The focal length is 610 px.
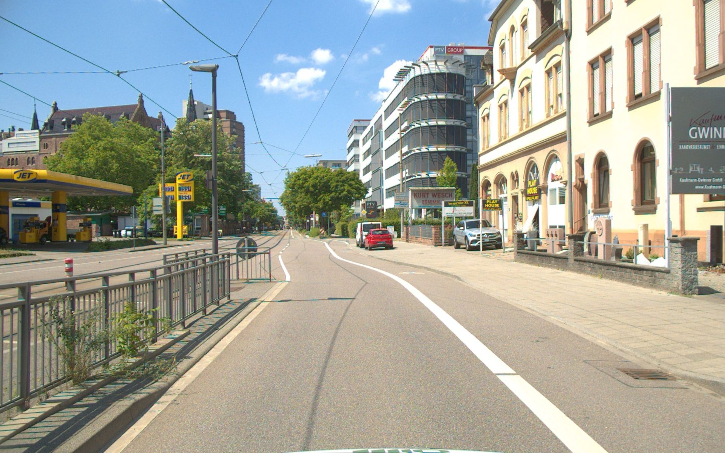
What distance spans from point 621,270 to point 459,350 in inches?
339

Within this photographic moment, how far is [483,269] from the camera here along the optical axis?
20.5 metres

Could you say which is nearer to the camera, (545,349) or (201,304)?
(545,349)

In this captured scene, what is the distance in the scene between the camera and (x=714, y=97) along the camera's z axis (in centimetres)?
1326

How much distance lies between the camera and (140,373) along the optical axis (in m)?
5.85

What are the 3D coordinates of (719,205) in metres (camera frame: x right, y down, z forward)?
(9.05, -0.43, 15.72)

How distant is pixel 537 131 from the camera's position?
29.1 m

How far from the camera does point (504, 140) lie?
34.4m

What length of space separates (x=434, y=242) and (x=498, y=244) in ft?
28.4

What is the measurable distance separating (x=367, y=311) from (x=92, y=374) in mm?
6077

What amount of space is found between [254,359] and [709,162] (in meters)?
11.1

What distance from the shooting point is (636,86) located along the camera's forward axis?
2019 cm

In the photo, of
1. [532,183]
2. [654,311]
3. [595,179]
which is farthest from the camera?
[532,183]

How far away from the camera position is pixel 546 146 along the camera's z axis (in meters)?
28.0

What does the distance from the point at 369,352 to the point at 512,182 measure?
27.8 m

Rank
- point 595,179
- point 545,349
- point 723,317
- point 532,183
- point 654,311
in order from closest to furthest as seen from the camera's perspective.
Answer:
point 545,349
point 723,317
point 654,311
point 595,179
point 532,183

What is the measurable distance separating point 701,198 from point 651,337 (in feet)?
32.9

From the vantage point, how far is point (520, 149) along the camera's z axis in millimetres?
31190

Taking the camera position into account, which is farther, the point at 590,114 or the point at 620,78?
the point at 590,114

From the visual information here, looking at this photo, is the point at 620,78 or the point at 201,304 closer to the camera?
the point at 201,304

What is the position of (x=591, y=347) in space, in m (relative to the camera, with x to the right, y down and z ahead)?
(2.89, 1.53, 7.90)

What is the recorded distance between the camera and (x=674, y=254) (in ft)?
40.1

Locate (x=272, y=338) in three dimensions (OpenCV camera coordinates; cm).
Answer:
(-131, 151, 835)
